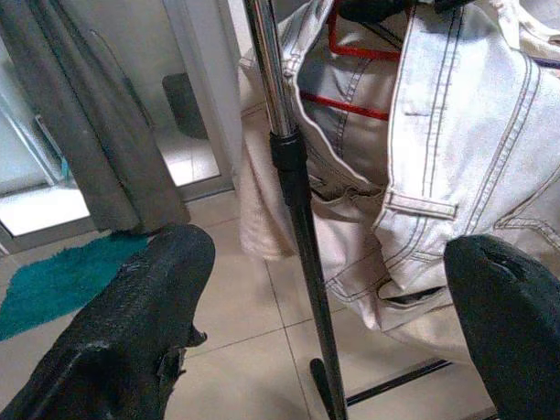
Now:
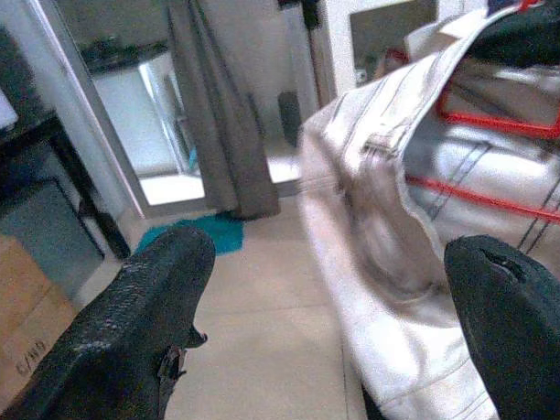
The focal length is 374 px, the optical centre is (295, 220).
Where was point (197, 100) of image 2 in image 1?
[52, 93]
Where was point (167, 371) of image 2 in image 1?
on the gripper
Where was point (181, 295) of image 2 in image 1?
on the gripper
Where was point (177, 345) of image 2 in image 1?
on the gripper
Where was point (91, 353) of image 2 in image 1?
on the gripper
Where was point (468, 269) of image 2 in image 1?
on the gripper
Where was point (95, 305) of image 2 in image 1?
on the gripper
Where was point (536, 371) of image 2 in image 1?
on the gripper
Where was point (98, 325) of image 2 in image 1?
on the gripper
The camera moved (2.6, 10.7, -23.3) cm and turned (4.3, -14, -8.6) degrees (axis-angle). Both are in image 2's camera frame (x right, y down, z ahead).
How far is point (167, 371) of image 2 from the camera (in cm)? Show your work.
Match in image 1: it moves with the camera, so can't triangulate
Estimated depth ≈ 7.4 cm
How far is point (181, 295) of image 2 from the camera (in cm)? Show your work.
Match in image 1: it moves with the camera, so can't triangulate
Estimated depth ≈ 7.8 cm
